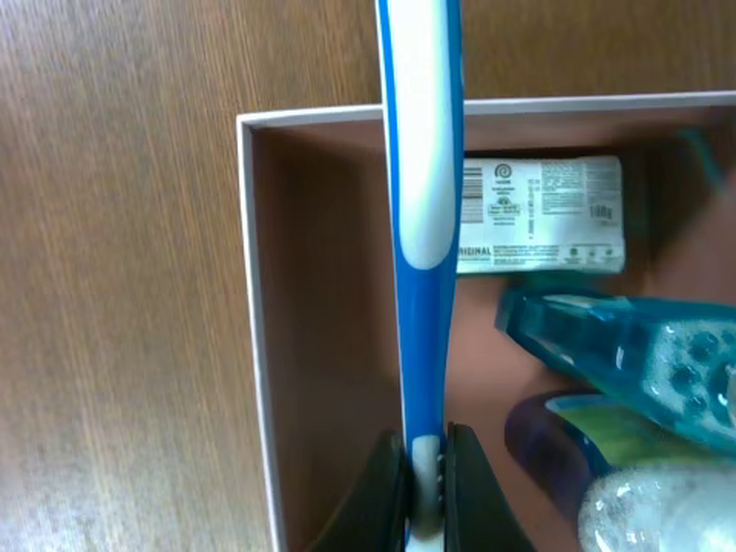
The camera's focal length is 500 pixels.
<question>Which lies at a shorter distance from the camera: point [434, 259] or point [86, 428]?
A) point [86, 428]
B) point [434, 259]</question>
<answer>B</answer>
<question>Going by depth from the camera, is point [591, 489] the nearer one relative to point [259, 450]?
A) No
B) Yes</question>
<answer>B</answer>
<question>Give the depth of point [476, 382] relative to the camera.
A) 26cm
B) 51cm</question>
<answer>A</answer>
